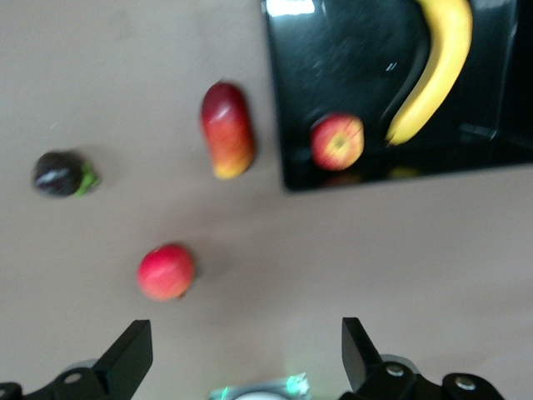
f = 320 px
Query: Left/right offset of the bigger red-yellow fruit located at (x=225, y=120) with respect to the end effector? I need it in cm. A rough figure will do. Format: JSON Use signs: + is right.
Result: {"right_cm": -4}
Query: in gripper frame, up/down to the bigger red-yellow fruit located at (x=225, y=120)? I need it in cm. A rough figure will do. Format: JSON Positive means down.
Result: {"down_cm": -14}
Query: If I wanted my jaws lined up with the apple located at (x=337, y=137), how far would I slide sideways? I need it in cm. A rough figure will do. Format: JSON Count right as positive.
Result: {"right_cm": 9}
